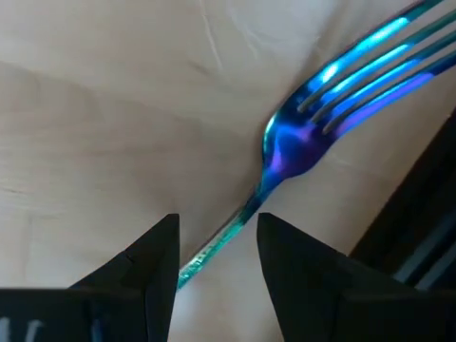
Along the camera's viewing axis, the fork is 9 centimeters out.
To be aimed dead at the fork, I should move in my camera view up.
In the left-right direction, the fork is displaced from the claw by 4 centimeters right.
